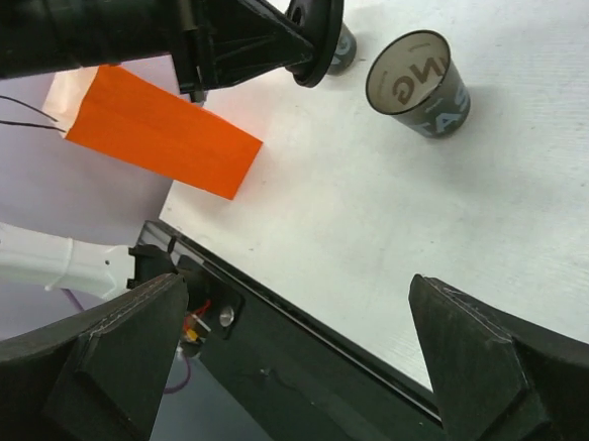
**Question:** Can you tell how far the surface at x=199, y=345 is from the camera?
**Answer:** approximately 24.7 inches

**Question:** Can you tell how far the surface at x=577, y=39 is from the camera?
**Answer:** approximately 14.1 inches

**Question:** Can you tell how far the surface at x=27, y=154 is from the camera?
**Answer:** approximately 27.1 inches

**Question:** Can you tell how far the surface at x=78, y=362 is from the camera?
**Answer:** approximately 3.0 inches

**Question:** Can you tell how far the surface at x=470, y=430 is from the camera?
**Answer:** approximately 3.7 inches

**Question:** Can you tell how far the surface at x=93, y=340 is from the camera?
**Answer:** approximately 3.2 inches

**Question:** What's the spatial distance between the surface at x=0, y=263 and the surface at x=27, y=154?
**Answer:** approximately 13.6 inches

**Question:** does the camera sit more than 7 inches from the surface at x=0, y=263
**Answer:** yes

